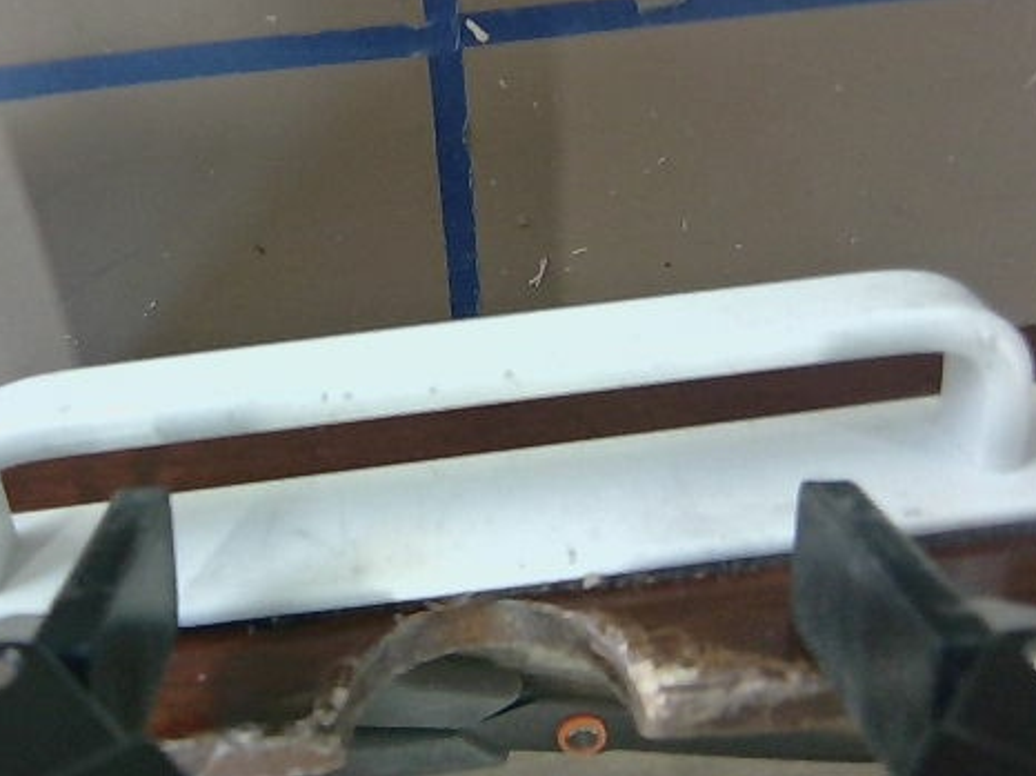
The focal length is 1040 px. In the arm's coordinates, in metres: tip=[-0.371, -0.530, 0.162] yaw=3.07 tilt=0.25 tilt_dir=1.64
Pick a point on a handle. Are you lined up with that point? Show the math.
Handle: pixel (883, 312)
Spot straight below the gripper: (437, 131)
Gap right in the picture ~ 0.071 m
Gap up in the picture ~ 0.014 m (measured in the arm's xy plane; from this camera angle, the point appears below the landing spot)
Picture right, in the arm's axes = (cos(yaw), sin(yaw)) = (cos(3.07), sin(3.07)) = (-0.997, 0.072)
Picture up, in the arm's axes = (-sin(yaw), cos(yaw)) = (-0.072, -0.997)
Move = gap right * picture right + gap up * picture up = 0.071 * (-0.997, 0.072) + 0.014 * (-0.072, -0.997) = (-0.072, -0.009) m
Goal = tip + move = (-0.371, -0.530) + (-0.072, -0.009) = (-0.443, -0.539) m
Distance to move = sqrt((-0.072)**2 + (-0.009)**2) = 0.073 m
Lined up (within 0.02 m)? 0.073 >= 0.02, so no
